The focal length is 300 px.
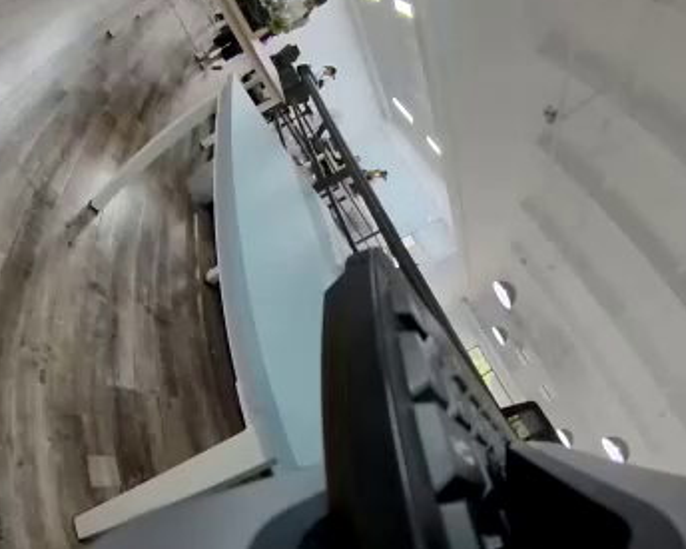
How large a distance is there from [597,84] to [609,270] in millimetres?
2290

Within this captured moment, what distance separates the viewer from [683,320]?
185.6 centimetres

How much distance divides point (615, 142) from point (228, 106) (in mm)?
3516

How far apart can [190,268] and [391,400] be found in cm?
166.4

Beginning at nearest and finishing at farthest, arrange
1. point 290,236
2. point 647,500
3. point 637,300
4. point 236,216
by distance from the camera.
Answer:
1. point 647,500
2. point 236,216
3. point 290,236
4. point 637,300

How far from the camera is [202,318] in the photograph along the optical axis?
144.5 cm

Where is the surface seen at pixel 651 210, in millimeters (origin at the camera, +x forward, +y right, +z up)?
(2016, 3095, 788)

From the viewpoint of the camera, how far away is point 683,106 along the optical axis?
1.266 metres

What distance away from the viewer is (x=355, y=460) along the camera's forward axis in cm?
6.8

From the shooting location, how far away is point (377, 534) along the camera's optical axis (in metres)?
0.053

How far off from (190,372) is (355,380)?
4.355ft

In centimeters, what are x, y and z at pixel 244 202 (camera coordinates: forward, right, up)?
(57.8, -18.5, 13.1)

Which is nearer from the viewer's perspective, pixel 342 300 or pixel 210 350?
pixel 342 300

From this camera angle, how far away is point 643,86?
1.572 metres

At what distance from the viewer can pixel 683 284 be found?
1837 mm

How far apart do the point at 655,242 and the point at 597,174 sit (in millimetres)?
1069

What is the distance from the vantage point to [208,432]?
110.8cm

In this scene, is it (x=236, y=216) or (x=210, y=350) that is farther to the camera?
(x=210, y=350)

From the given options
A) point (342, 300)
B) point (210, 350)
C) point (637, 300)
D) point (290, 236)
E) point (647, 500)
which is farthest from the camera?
point (637, 300)

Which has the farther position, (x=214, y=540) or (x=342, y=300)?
(x=342, y=300)

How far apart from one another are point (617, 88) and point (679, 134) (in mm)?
787

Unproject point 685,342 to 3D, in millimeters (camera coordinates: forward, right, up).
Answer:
(1815, 3653, -705)

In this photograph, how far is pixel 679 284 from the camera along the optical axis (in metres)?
1.883
